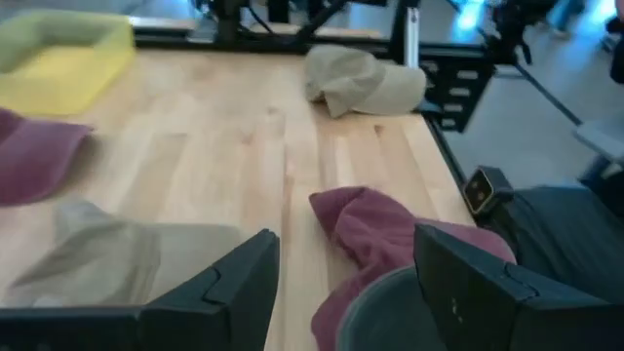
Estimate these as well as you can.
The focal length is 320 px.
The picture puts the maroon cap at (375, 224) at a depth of 11.2 inches.
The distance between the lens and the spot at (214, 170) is 16.3 inches.
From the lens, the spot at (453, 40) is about 29.3 inches away.
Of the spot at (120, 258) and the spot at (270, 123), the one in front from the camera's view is the spot at (120, 258).
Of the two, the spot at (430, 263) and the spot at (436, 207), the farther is the spot at (436, 207).
